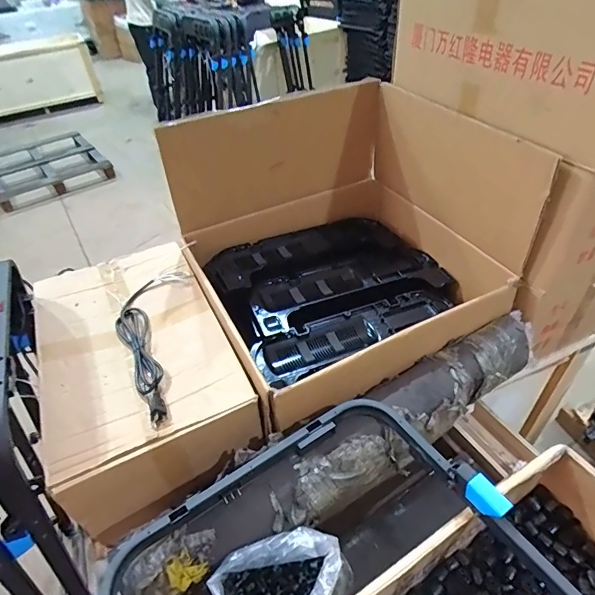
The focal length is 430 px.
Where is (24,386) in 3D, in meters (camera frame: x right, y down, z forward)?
(-0.581, 0.190, 0.917)

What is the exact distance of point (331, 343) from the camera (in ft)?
3.094

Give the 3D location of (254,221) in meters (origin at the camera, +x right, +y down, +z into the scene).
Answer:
(-0.109, -0.195, 1.107)

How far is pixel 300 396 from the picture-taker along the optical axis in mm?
725

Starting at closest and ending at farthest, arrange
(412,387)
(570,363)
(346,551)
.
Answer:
(412,387)
(346,551)
(570,363)

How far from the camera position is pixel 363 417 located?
28.62 inches

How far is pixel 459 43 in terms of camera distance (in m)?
0.806

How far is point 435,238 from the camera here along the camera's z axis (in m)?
1.066

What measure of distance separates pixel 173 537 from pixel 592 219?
2.804 ft

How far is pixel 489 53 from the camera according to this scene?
0.763 m

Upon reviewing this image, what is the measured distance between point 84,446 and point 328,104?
2.839 feet

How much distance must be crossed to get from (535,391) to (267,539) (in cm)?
94.7

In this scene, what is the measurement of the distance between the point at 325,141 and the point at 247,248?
0.329 meters

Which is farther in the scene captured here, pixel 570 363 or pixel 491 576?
pixel 570 363

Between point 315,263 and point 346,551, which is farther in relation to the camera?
point 315,263

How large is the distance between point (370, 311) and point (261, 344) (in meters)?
0.263

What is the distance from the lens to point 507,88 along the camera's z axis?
0.766 m

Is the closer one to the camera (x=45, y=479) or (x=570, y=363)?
(x=45, y=479)

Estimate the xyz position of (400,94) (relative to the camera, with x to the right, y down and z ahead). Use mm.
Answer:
(233, -462, 979)

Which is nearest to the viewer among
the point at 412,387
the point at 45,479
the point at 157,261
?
the point at 45,479

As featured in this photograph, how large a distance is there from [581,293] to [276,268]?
26.84 inches

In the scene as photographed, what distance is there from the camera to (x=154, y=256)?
1.038 metres

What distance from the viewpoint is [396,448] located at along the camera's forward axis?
718 millimetres
